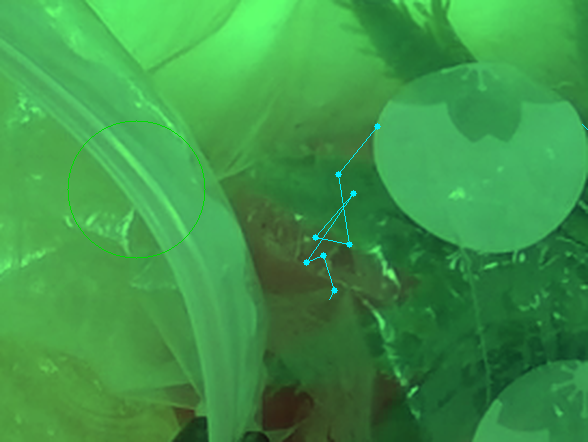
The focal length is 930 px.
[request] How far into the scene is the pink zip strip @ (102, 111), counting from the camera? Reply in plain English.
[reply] Maybe 13.2 centimetres.
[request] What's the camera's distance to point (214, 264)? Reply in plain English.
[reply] 12.7 centimetres or so.
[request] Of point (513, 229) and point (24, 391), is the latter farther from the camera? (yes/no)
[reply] yes
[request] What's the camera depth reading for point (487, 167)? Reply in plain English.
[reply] 14.6 centimetres.
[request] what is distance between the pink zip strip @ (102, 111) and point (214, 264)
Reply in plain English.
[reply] Roughly 2.7 centimetres.
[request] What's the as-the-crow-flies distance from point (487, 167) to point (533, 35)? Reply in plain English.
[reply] Roughly 2.8 centimetres.
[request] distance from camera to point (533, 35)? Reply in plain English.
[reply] Close to 16.0 centimetres.
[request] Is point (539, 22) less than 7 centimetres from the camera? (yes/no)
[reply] no
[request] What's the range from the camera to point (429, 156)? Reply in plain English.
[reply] 14.7 centimetres from the camera.
